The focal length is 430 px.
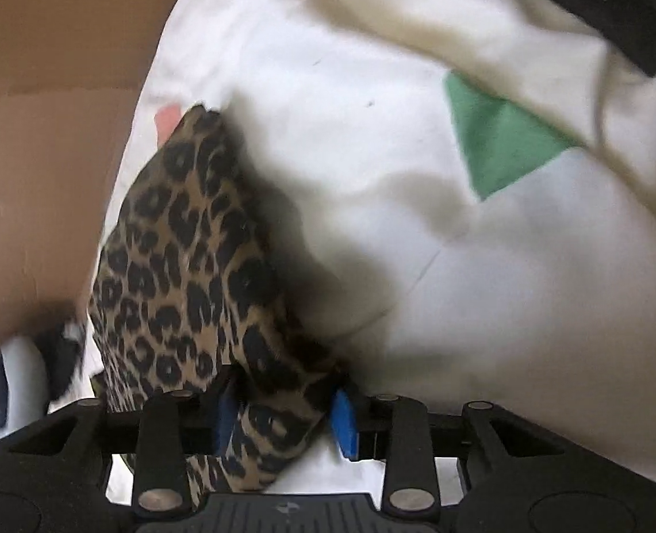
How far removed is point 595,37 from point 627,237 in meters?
0.048

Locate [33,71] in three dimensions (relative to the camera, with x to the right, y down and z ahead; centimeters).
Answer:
(-22.7, -15.7, 25.1)

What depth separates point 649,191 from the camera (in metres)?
0.073

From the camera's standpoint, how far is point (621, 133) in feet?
0.253

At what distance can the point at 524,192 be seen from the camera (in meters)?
0.097

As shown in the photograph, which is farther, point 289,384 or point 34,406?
point 34,406

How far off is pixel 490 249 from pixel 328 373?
6.1 centimetres

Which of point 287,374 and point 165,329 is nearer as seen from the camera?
point 287,374

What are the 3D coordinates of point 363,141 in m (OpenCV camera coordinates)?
(0.012, -0.042, 0.139)

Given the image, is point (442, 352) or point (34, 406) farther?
point (34, 406)

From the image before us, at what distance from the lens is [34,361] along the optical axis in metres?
0.600

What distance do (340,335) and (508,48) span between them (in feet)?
0.345

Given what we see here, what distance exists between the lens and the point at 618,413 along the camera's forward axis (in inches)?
3.08

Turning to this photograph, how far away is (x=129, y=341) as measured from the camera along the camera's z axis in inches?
8.81

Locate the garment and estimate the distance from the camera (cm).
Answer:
[191, 253], 17.9 cm

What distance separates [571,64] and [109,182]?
466mm

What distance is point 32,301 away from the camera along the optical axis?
618 millimetres

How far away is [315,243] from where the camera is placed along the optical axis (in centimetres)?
15.7
